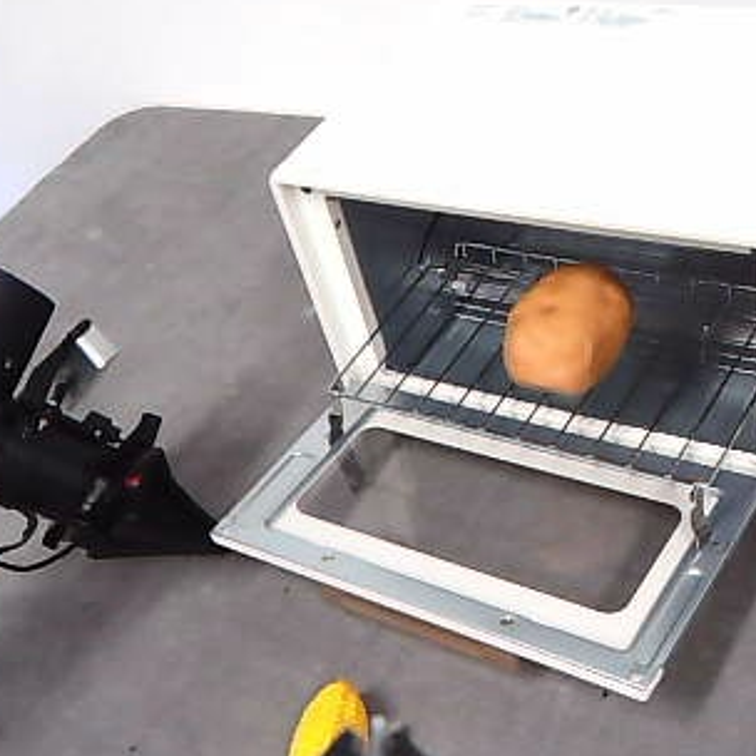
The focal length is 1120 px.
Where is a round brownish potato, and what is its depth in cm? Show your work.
Position in the image: (568, 329)
Edge pixels: (554, 392), (583, 264)
Span in the image = sqrt((583 - 554)**2 + (392 - 264)**2) = 131 px
True span ~ 7.4 cm
Depth = focal length * true span / span in the image = 1120 * 7.4 / 131 = 63.3 cm
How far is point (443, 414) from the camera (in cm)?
72.9
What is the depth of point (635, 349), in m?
0.664
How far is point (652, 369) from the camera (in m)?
0.651
